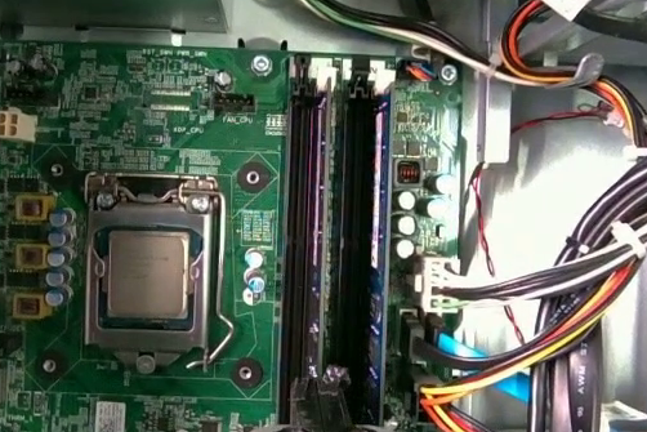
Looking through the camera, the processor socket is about 18.9 cm away.
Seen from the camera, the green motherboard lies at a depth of 19.6 cm.
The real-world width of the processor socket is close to 2.9 cm.
